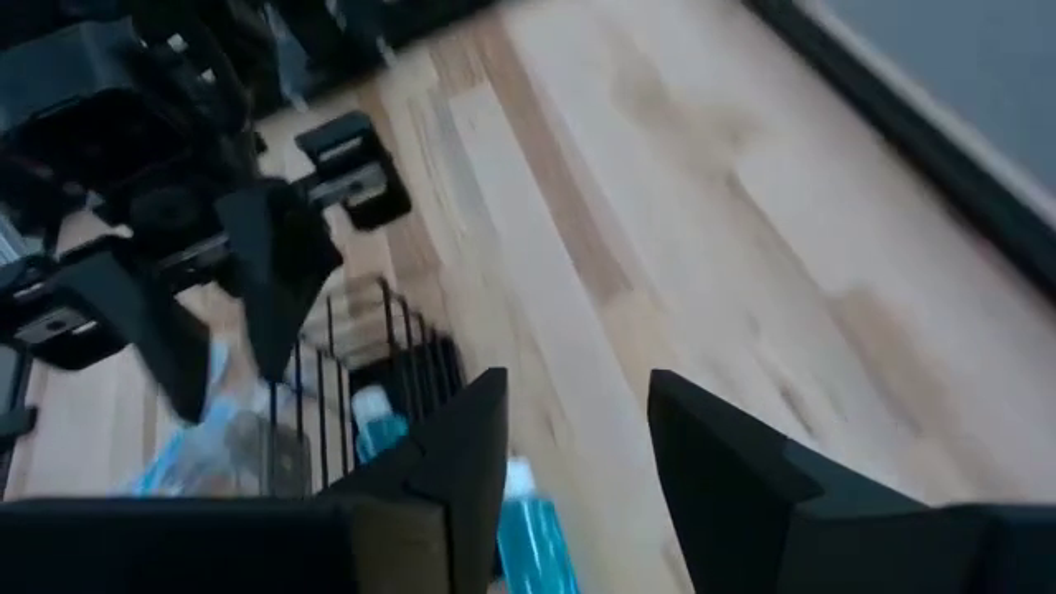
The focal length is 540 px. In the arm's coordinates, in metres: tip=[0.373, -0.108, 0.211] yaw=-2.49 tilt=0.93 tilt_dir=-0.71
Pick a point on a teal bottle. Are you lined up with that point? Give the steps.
Teal bottle: at (533, 551)
Going straight down, the gripper lands at: (655, 534)
Gap right in the picture: about -0.063 m
Gap up in the picture: about -0.008 m
Picture right, in the arm's axes = (cos(yaw), sin(yaw)) = (cos(-2.49), sin(-2.49)) = (-0.795, -0.606)
Picture up, in the arm's axes = (-sin(yaw), cos(yaw)) = (0.606, -0.795)
Move = gap right * picture right + gap up * picture up = -0.063 * (-0.795, -0.606) + (-0.008) * (0.606, -0.795) = (0.045, 0.045) m
Goal = tip + move = (0.373, -0.108) + (0.045, 0.045) = (0.418, -0.063) m
Distance to move = sqrt(0.045^2 + 0.045^2) = 0.064 m
Lined up (within 0.02 m)? 0.064 >= 0.02, so no
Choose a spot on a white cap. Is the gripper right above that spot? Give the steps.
White cap: at (518, 467)
Going straight down, the gripper lands at: (655, 534)
Gap right in the picture: about -0.072 m
Gap up in the picture: about 0.036 m
Picture right, in the arm's axes = (cos(yaw), sin(yaw)) = (cos(-2.49), sin(-2.49)) = (-0.795, -0.606)
Picture up, in the arm's axes = (-sin(yaw), cos(yaw)) = (0.606, -0.795)
Move = gap right * picture right + gap up * picture up = -0.072 * (-0.795, -0.606) + 0.036 * (0.606, -0.795) = (0.079, 0.015) m
Goal = tip + move = (0.373, -0.108) + (0.079, 0.015) = (0.452, -0.093) m
Distance to move = sqrt(0.079^2 + 0.015^2) = 0.080 m
Lined up (within 0.02 m)? 0.080 >= 0.02, so no
